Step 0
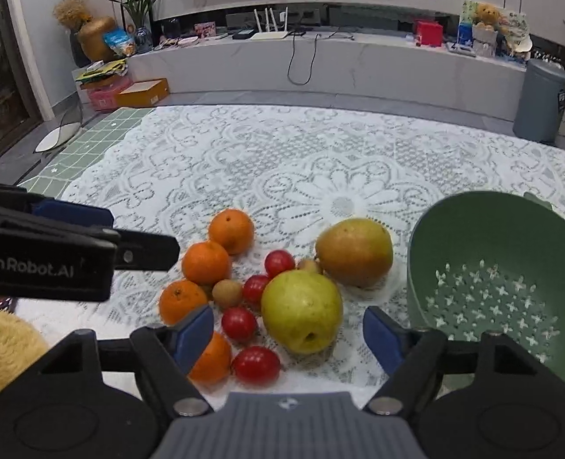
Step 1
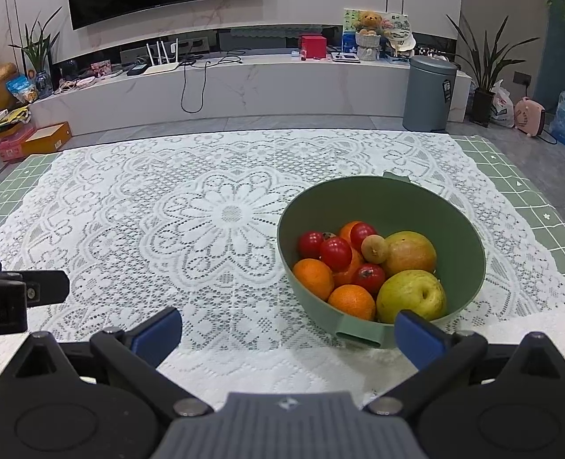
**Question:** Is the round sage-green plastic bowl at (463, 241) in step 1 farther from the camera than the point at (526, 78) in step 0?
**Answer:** No.

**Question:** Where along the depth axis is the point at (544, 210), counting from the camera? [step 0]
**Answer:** About 237 millimetres.

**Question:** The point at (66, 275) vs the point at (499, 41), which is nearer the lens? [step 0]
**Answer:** The point at (66, 275).

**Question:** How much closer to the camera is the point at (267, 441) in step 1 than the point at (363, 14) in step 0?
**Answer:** 1532 millimetres.

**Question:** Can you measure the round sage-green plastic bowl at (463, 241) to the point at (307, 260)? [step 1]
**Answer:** About 161 millimetres.

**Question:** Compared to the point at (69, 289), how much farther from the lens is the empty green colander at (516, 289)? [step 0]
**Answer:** About 182 millimetres.

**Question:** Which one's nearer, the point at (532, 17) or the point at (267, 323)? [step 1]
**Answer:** The point at (267, 323).

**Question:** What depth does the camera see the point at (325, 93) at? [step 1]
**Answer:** About 1697 millimetres.

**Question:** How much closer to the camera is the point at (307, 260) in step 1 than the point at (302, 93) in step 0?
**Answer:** 1402 millimetres.

